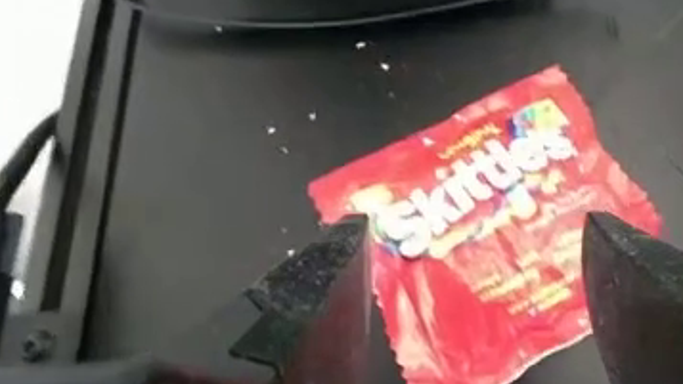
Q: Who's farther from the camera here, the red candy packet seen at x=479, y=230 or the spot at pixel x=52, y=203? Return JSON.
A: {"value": "spot at pixel x=52, y=203"}
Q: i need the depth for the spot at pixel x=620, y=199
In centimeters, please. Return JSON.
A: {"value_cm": 16.8}
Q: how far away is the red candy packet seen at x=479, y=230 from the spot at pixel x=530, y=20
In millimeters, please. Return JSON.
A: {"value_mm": 75}
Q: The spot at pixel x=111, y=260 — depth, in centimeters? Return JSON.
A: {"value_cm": 19.5}
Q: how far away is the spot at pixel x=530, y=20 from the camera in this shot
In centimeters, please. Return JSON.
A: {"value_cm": 19.6}
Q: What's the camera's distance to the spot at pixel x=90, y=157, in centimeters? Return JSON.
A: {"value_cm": 20.7}
